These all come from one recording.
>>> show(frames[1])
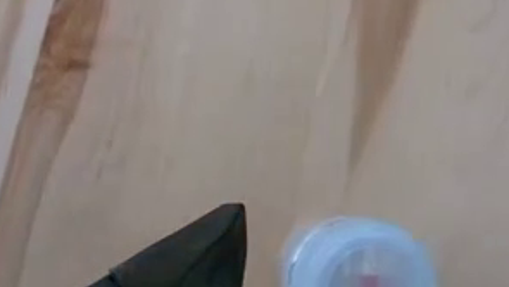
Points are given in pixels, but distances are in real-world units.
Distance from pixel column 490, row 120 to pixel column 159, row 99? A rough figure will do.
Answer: 12 centimeters
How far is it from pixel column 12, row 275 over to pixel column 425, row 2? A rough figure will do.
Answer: 17 centimeters
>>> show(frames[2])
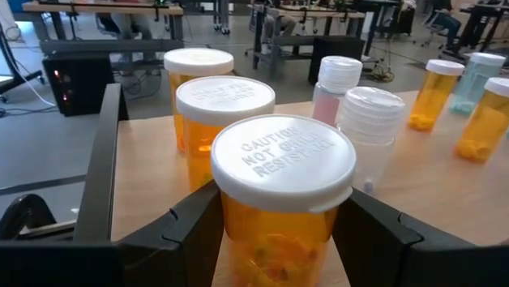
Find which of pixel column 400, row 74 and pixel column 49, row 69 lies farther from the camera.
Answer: Pixel column 400, row 74
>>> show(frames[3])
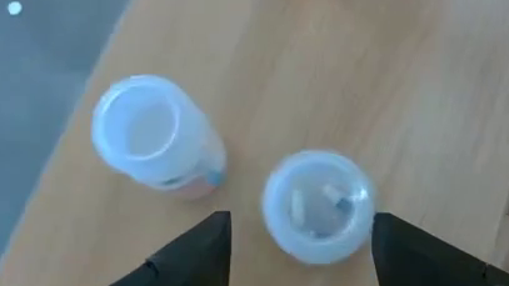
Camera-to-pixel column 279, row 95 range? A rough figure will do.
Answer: 19 centimeters
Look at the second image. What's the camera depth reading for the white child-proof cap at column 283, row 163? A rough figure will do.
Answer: 8 centimeters
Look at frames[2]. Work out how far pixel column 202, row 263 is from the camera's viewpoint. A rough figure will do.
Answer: 7 centimeters
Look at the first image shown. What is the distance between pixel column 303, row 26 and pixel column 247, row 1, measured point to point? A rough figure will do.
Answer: 2 centimeters
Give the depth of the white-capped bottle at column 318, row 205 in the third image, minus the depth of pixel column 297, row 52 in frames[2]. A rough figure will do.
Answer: -351 centimeters
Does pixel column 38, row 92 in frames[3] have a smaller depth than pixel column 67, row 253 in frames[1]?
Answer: No
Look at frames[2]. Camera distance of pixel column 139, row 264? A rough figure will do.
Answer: 4 centimeters
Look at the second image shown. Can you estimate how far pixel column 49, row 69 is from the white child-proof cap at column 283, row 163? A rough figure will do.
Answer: 284 centimeters
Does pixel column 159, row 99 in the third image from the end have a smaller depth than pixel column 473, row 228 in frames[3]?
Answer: No
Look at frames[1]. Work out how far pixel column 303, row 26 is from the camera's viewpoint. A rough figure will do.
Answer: 20 centimeters
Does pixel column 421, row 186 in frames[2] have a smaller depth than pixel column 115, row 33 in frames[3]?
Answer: Yes
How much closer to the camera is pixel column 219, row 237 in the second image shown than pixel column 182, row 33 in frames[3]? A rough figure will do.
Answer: 11 centimeters
